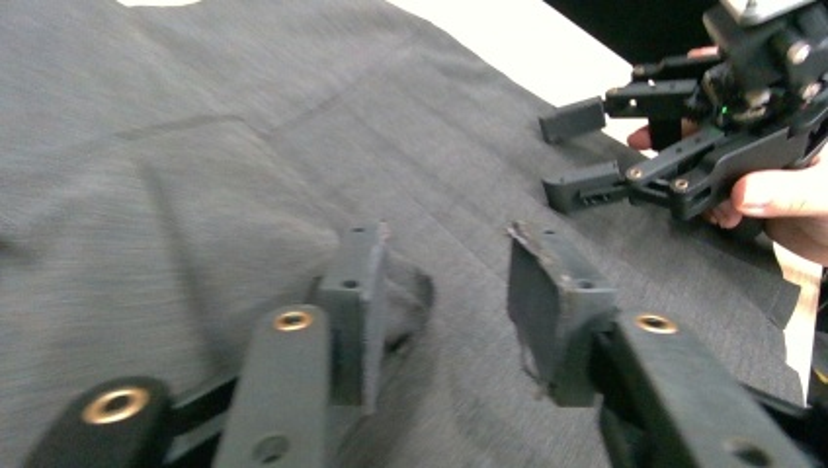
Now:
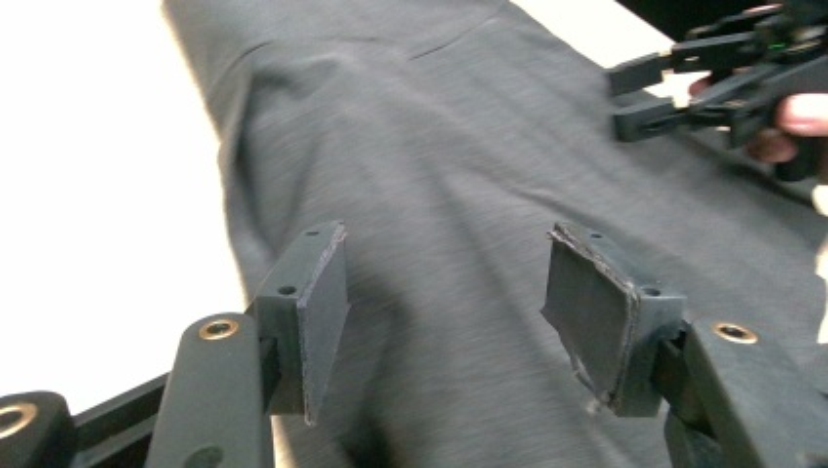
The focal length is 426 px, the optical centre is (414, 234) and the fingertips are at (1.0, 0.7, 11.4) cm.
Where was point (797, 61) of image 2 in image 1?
[745, 131]
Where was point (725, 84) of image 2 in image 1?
[670, 154]
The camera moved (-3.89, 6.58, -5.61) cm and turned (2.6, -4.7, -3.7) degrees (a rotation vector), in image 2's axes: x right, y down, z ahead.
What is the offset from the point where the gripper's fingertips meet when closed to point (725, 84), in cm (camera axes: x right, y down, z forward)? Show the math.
Same point in image 1: (670, 154)
Lens distortion: small
With the camera's turn undone = (670, 154) rotated by (-2.6, 4.7, 3.7) degrees = (722, 189)
Parallax in y = 189 - 84 = 105 px
Pixels from centre = 189 - 234 = -45 px
Depth = (focal length * move down - pixels from centre * move ahead) / parallax = (426 * 6.58 - (-45) * (-5.61)) / 105 = (2803.08 - 252.45) / 105 = 2550.63 / 105 = 24.3 cm
Right of the camera ~ 18.0 cm
Down from the camera ~ -8.7 cm
From the fingertips = (right, down, depth) - fingertips = (18.0, -8.7, 24.3) - (1.0, 0.7, 11.4) = (17.0, -9.4, 12.9) cm
If I closed now, would that point be between the fingertips? no
